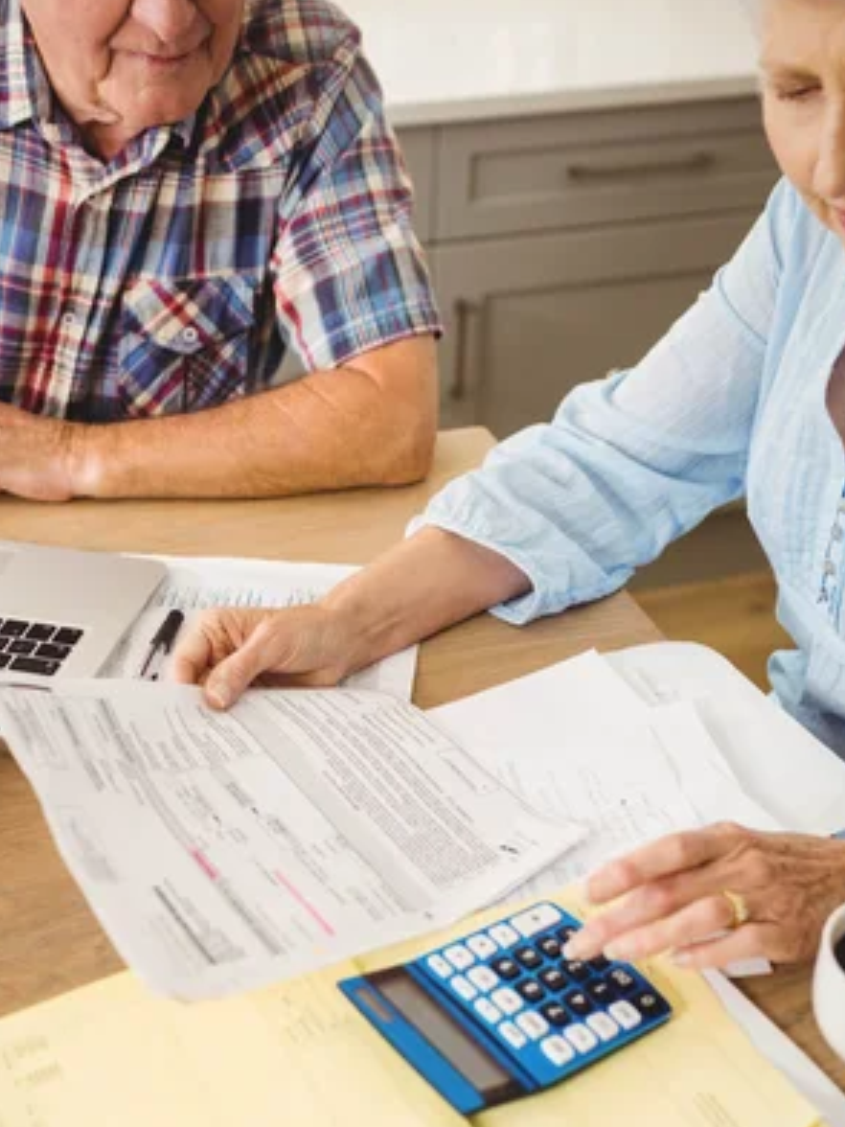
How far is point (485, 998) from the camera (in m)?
0.83
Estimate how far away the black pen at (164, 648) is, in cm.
114.4
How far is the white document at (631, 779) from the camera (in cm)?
101.8
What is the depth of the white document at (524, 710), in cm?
109.4
